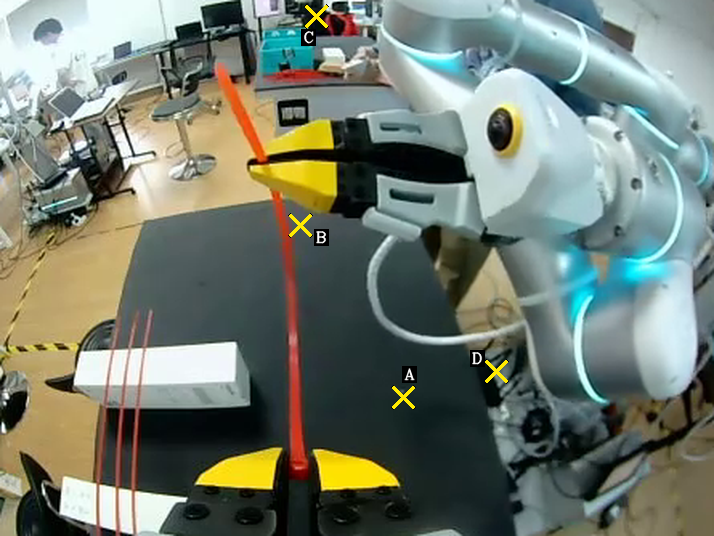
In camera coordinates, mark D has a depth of 128 centimeters.
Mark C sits 317 centimeters from the camera.
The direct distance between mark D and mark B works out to 101 centimeters.
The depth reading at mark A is 53 centimeters.
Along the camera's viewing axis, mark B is 79 centimeters out.
